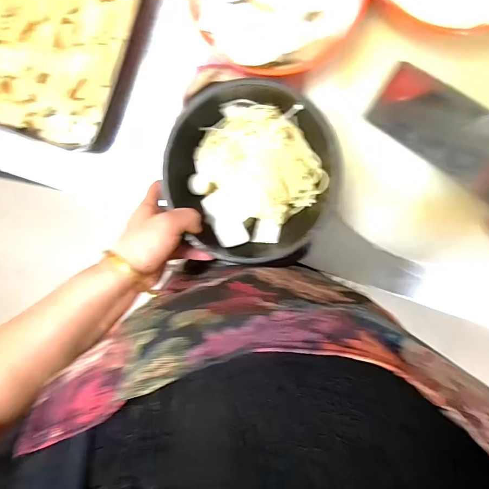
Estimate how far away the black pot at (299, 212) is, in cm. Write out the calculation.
Edges: (251, 78), (251, 265)
Physical size ≈ 19.6 cm
Size in pixels = 265 - 78 = 187 px
Focal length ≈ 360 px
Distance = focal length · physical size / size in pixels = 360 · 19.6 / 187 = 37.7 cm
